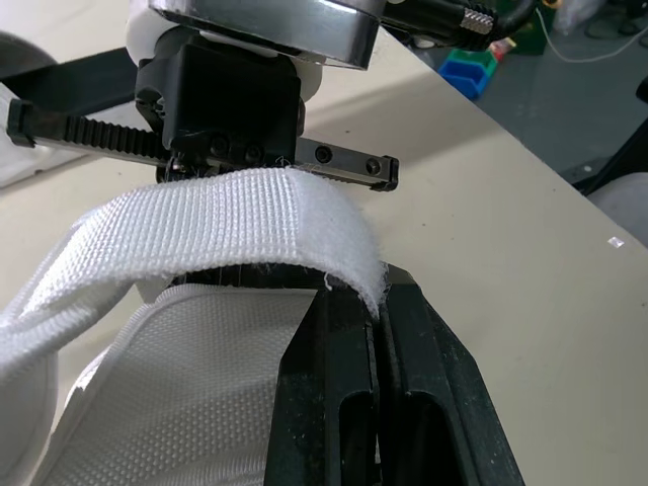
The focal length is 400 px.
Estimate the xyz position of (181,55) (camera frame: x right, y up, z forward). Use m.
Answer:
(-0.034, 0.044, 0.093)

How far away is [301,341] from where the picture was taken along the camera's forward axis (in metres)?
0.069

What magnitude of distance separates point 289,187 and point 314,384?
3.3cm

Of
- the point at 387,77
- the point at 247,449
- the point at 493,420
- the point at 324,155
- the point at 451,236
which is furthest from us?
the point at 387,77

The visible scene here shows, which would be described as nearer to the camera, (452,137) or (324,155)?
(324,155)

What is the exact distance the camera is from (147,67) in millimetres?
106

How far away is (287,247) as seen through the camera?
0.061 metres

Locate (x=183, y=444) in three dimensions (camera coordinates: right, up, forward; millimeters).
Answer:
(-29, -42, 82)

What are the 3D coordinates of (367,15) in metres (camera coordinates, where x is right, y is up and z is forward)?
(0.008, 0.045, 0.078)

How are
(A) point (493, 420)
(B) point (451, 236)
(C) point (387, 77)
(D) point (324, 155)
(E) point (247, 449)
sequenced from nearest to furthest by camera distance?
(A) point (493, 420) < (E) point (247, 449) < (D) point (324, 155) < (B) point (451, 236) < (C) point (387, 77)

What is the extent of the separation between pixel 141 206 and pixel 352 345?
0.042 metres

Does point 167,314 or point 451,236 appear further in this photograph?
point 451,236

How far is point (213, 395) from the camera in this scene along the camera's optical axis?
0.089 metres

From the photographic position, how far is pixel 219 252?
60 millimetres

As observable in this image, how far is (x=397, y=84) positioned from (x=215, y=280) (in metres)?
0.206

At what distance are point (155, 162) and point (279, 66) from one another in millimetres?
51

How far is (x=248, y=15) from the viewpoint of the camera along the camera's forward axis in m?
0.079

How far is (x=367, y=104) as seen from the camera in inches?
9.89

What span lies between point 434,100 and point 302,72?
155 mm

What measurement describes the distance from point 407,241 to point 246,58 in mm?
108

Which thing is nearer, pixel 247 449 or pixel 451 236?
pixel 247 449

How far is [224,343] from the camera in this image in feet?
0.320

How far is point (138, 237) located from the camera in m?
0.063
